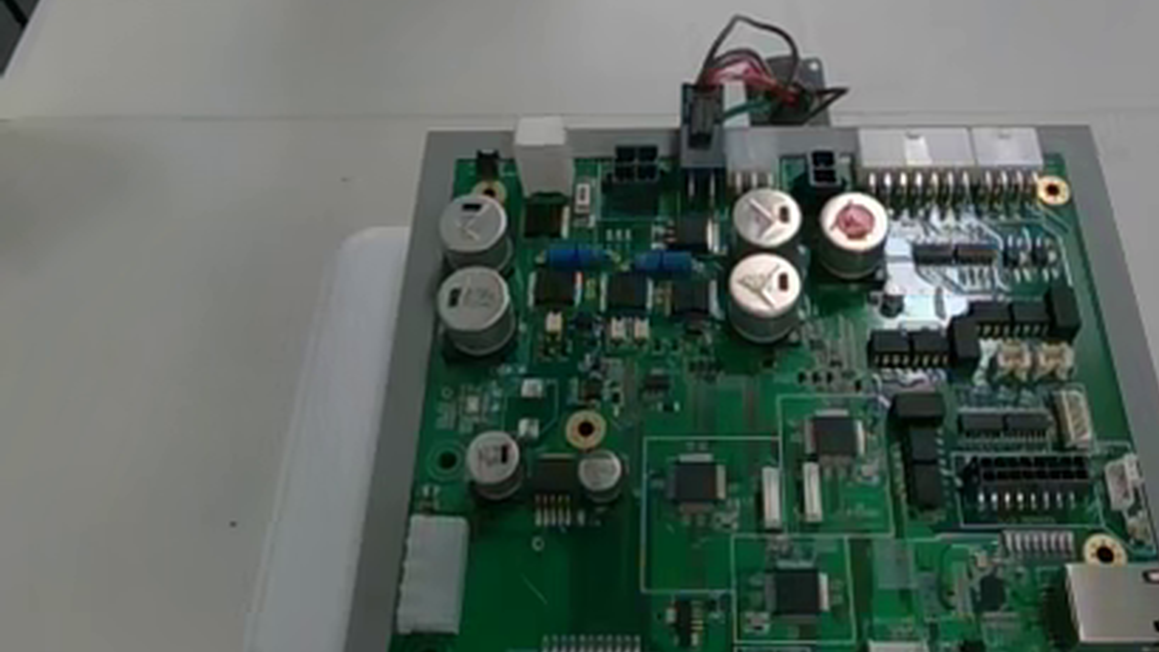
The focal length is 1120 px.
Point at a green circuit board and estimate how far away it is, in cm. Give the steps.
Location: (928, 463)
Opposite edges: (422, 426), (1125, 423)
Apparent span = √((1125 - 422)² + (426 - 423)²) = 703 px
Real span ≈ 17.0 cm
Depth = focal length · real span / apparent span = 1120 · 17.0 / 703 = 27.1 cm
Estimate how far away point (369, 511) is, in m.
0.260
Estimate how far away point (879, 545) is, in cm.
25.3
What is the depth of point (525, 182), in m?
0.305
